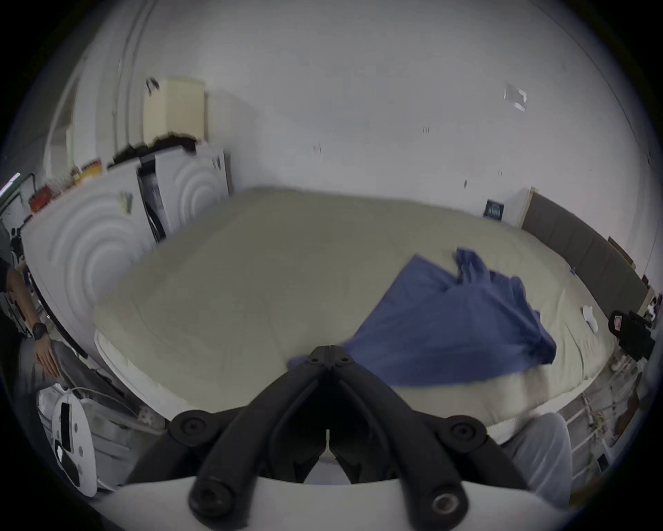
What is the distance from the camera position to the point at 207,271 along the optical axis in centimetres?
43.6

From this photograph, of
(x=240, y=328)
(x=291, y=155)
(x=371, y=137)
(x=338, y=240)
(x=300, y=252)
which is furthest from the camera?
(x=291, y=155)

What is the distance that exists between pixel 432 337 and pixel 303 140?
1.20 meters

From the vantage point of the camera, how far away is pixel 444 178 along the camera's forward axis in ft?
3.37

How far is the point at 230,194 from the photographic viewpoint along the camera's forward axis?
50.02 inches

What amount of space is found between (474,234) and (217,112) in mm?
1716

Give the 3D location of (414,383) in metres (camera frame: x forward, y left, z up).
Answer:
(0.244, -0.124, -0.176)

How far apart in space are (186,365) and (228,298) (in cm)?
16.6

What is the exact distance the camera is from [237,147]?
1.07m

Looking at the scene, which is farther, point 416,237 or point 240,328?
point 416,237

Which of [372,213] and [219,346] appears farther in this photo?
[372,213]

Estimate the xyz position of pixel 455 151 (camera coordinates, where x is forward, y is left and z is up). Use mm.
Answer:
(916, -761, 710)

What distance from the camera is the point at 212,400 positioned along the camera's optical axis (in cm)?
20.3

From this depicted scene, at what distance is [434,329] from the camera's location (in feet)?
1.06

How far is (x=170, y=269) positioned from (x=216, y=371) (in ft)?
1.20

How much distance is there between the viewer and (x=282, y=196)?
962mm

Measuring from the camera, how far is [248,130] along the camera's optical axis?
1.00 meters

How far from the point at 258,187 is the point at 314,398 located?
4.174 feet

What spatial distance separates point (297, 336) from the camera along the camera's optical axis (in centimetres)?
31.3

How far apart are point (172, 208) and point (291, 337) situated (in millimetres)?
852

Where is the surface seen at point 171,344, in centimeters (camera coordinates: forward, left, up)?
(26.1, 29.4, -14.3)

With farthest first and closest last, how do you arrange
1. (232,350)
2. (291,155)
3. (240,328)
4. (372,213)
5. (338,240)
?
(291,155) > (372,213) > (338,240) > (240,328) > (232,350)

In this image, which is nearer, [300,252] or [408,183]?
[300,252]
